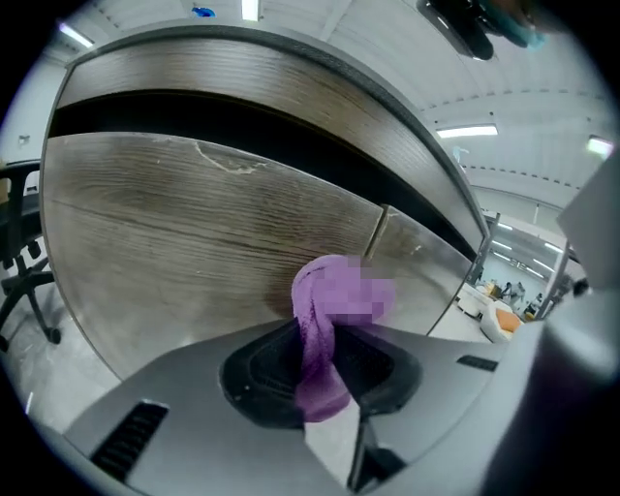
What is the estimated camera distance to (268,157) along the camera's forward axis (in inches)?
3.22

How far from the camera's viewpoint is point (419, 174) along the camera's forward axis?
0.115m

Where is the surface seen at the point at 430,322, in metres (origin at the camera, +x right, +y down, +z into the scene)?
(0.295, 0.187, 0.290)

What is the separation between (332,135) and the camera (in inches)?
3.31

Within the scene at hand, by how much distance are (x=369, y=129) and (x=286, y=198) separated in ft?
0.268

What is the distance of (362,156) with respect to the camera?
0.097m

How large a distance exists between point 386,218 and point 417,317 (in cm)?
24.2

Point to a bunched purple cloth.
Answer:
[334, 291]

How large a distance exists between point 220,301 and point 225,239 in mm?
55

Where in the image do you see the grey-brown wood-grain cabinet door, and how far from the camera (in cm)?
(184, 241), 8.1 cm

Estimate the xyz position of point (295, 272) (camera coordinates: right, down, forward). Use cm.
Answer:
(-1.5, 2.0, 11.7)

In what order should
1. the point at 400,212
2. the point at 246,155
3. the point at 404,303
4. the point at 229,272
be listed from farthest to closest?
the point at 404,303 > the point at 400,212 > the point at 229,272 > the point at 246,155

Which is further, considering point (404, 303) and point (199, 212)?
point (404, 303)

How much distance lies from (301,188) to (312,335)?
0.099m

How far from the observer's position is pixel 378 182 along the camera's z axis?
0.362ft

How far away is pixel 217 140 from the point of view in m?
0.068

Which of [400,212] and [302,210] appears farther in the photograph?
[400,212]

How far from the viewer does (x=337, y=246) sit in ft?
0.395

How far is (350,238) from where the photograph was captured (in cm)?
12.1
